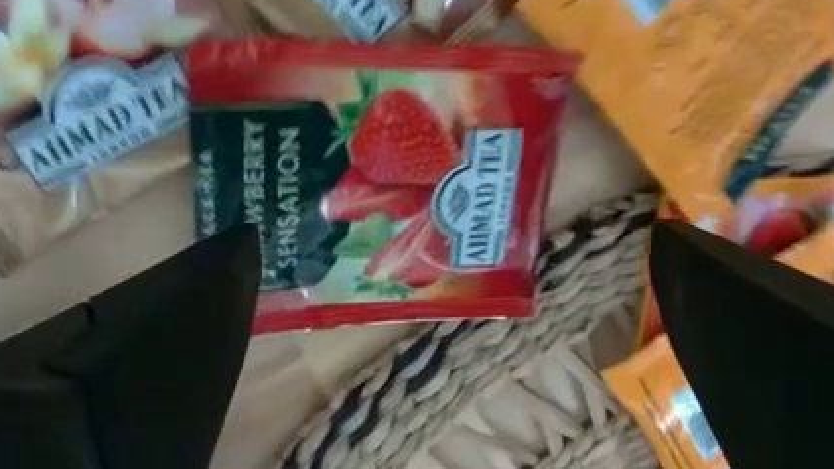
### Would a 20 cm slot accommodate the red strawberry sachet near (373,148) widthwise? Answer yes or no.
yes

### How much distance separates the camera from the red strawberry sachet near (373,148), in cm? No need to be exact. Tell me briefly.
The red strawberry sachet near (373,148) appears at a camera distance of 13 cm.

